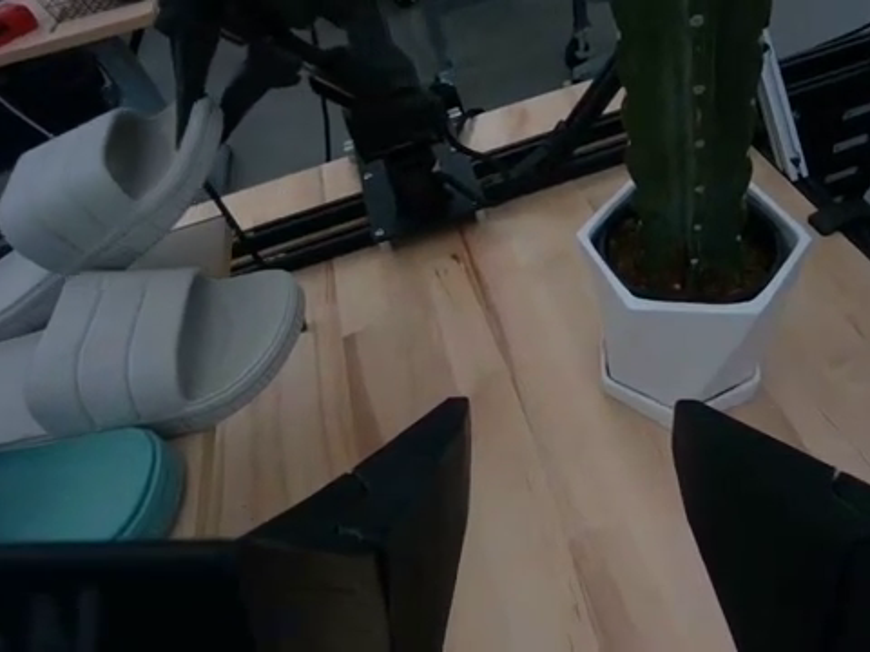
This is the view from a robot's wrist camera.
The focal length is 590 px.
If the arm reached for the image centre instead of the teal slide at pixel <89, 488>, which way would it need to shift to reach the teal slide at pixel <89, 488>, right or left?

left

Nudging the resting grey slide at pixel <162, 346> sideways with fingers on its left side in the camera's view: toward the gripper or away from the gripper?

toward the gripper

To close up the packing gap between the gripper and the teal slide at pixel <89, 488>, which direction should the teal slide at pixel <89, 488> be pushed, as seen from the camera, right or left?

right

